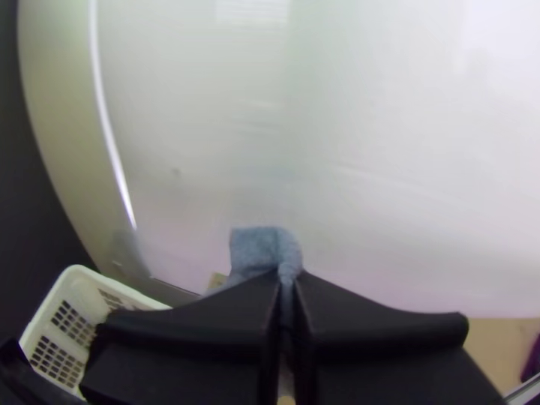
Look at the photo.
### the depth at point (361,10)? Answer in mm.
305 mm.

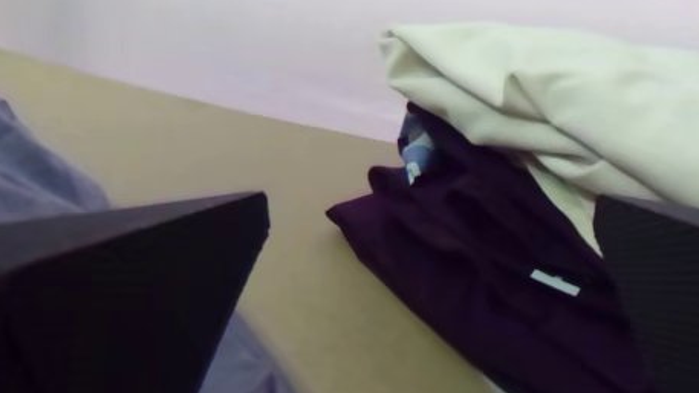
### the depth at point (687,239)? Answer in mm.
69 mm.

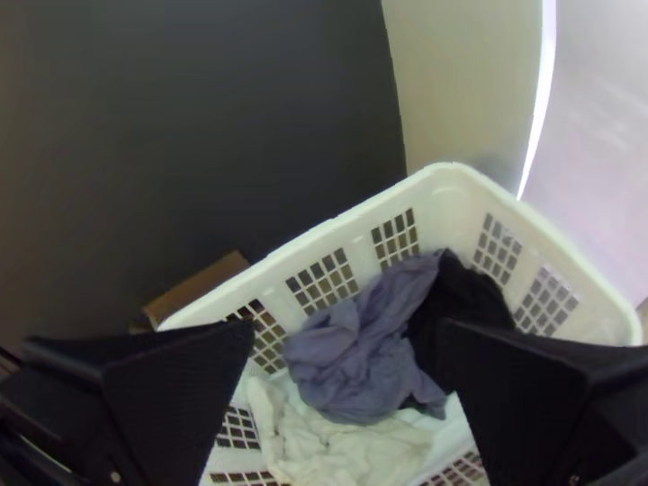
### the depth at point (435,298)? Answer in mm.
531 mm.

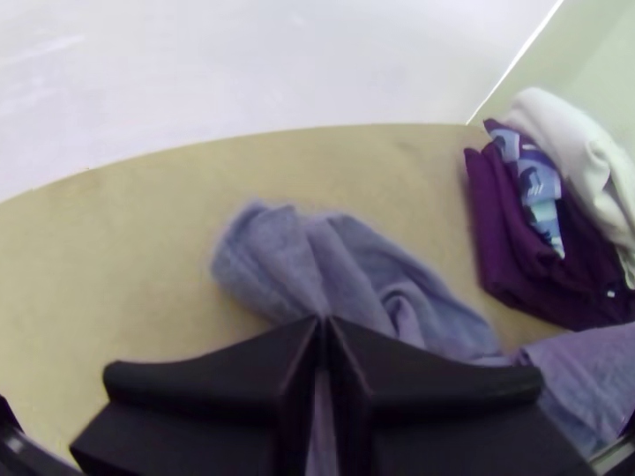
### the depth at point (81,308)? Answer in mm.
119 mm.

